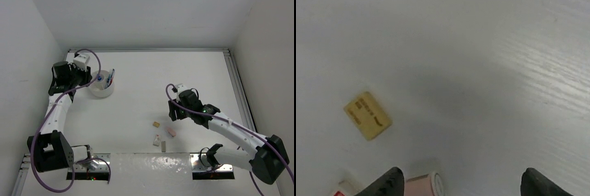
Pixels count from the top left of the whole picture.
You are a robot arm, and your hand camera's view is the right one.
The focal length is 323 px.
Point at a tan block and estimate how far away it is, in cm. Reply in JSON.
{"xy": [368, 116], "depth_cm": 24.3}
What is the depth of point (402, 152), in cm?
25.4
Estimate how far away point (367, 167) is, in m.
0.26
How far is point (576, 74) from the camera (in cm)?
23.0
